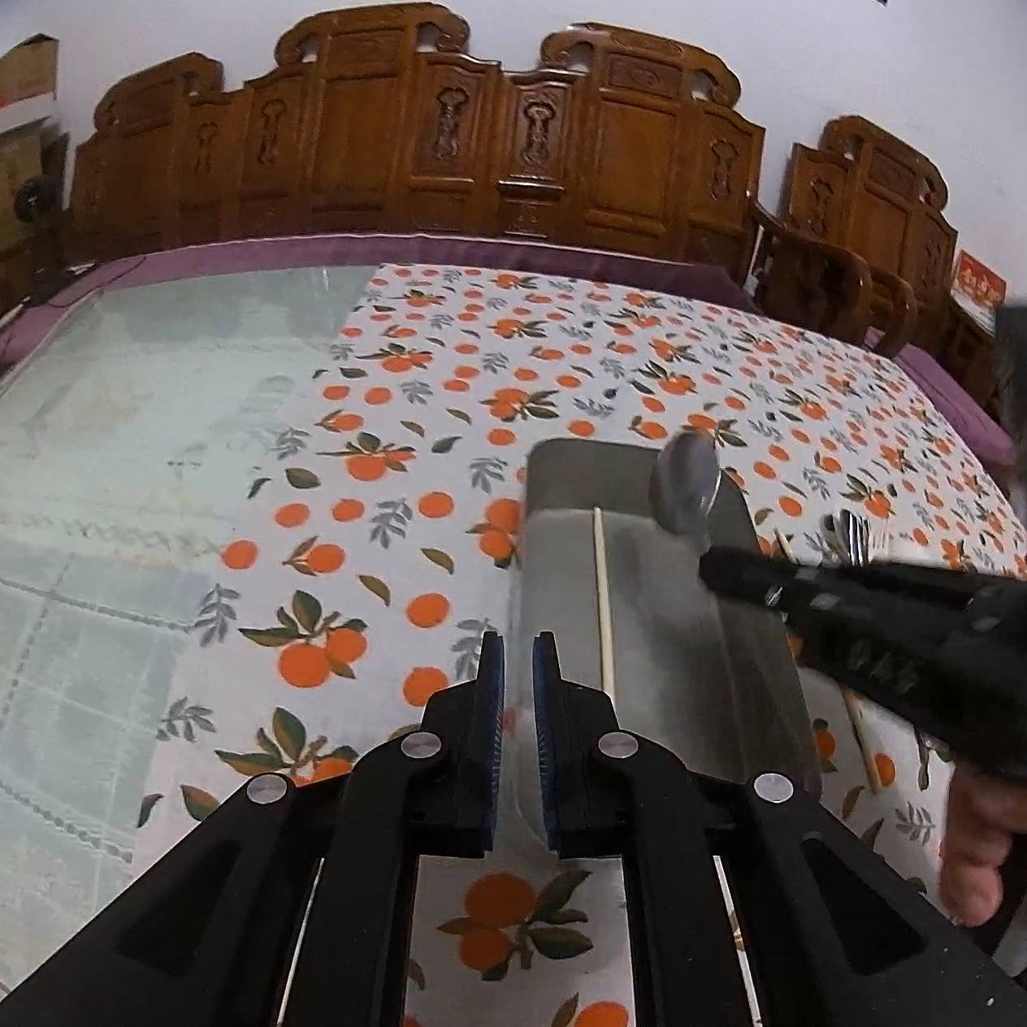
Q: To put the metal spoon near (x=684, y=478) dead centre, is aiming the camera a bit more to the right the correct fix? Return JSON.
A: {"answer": "yes"}
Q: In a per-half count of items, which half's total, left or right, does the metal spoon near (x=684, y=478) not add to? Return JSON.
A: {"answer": "left"}
